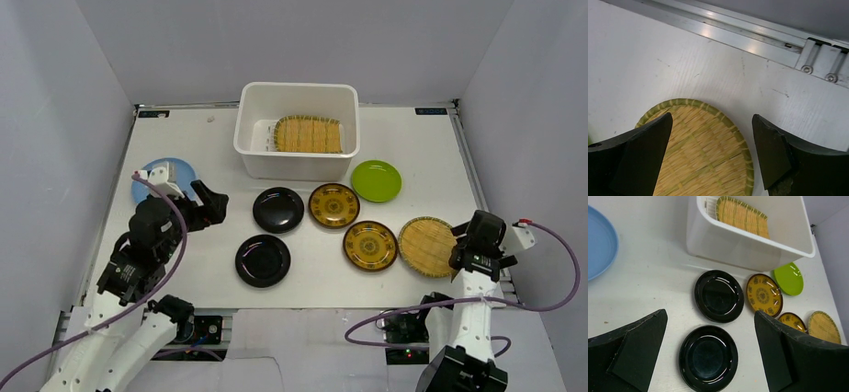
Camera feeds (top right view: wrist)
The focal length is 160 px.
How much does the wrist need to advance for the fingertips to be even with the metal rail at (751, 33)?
The gripper's remaining advance to be level with the metal rail at (751, 33) is 12.0 cm.
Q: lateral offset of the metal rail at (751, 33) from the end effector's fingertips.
The TCP must translate sideways to align with the metal rail at (751, 33), by 4.9 cm to the right.
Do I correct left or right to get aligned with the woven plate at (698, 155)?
Relative to the end effector, the woven plate at (698, 155) falls on the left.
